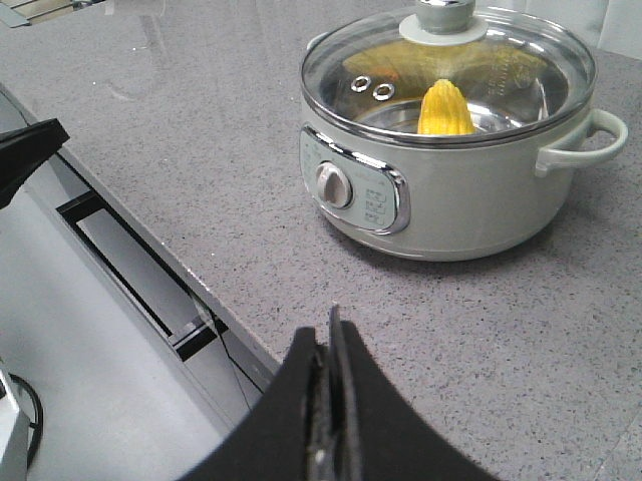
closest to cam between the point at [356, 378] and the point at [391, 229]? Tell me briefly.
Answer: The point at [356, 378] is closer to the camera.
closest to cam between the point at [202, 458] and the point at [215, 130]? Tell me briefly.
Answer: The point at [215, 130] is closer to the camera.
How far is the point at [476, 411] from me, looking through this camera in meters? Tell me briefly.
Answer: The point at [476, 411] sits about 0.339 m away.
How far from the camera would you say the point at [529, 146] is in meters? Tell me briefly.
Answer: That's 0.341 m.
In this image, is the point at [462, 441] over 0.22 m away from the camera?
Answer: yes
